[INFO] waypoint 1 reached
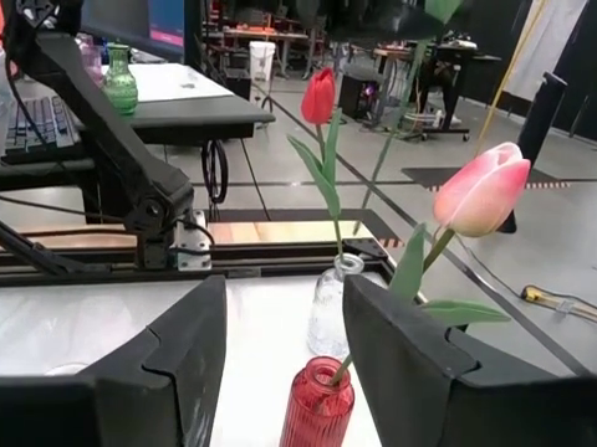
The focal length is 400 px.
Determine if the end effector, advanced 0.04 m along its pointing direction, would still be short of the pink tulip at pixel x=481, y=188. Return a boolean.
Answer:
True
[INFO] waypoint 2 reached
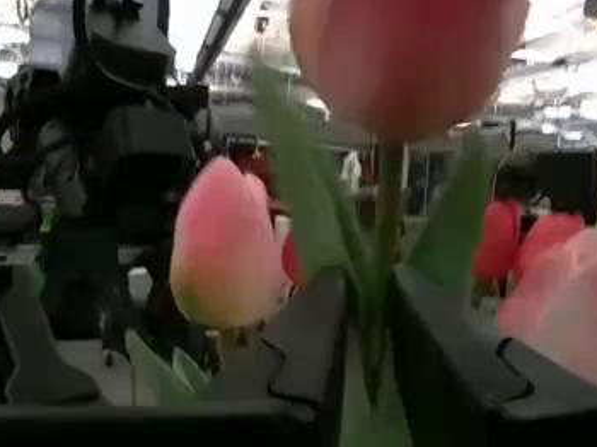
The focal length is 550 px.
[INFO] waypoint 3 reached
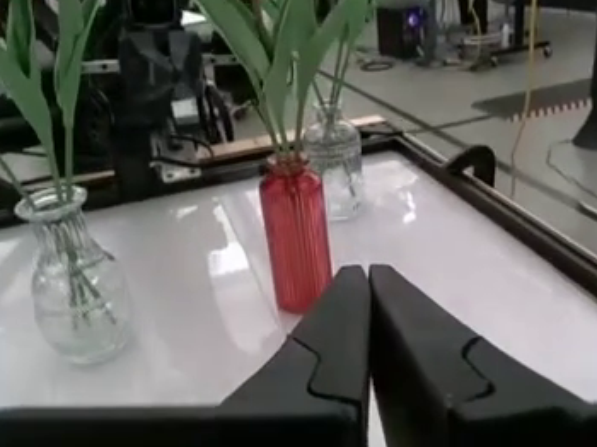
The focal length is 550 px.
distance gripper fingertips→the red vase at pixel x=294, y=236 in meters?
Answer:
0.335
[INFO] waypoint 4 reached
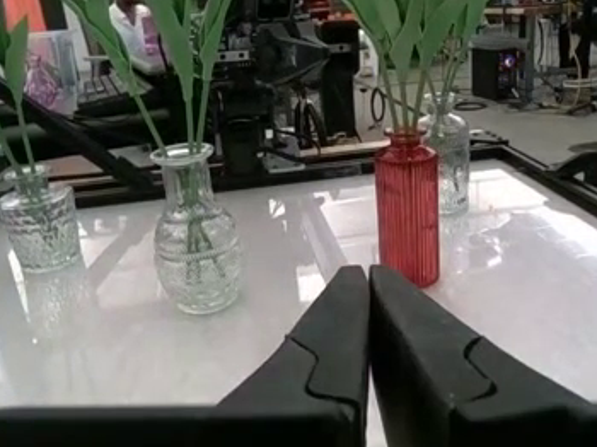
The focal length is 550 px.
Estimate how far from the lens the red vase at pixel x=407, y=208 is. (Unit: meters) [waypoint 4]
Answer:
0.447
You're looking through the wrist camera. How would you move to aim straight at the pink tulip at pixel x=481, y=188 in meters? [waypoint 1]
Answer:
0.094 right, then 0.009 up
